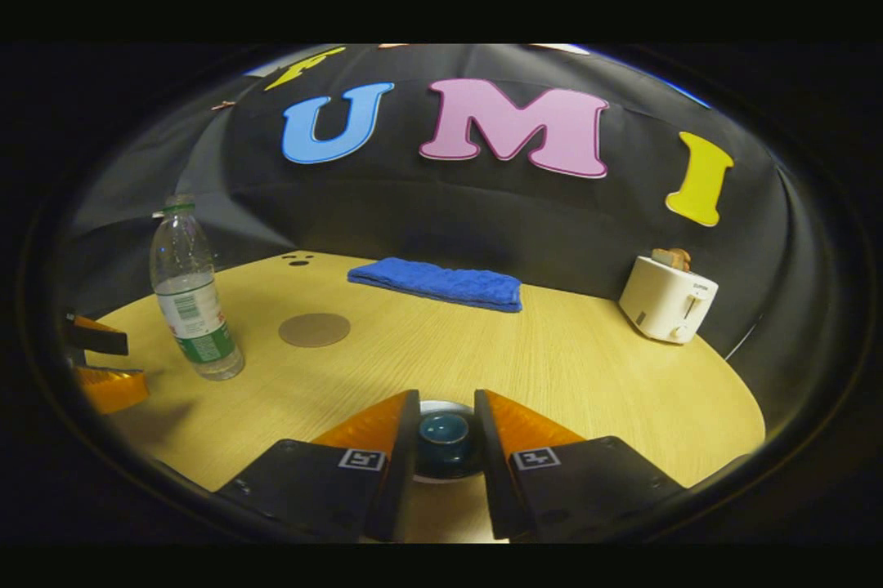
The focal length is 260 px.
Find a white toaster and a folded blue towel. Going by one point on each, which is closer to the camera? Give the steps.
White toaster: pixel (666, 298), depth: about 36.6 cm
Folded blue towel: pixel (437, 284), depth: about 54.3 cm
Comparison: 36.6 < 54.3
Closer: white toaster
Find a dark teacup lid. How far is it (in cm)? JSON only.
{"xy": [444, 429], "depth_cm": 11.1}
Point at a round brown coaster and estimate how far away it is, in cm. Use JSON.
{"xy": [315, 329], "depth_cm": 35.1}
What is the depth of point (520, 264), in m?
0.626
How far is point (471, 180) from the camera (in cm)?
52.9
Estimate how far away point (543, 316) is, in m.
0.483
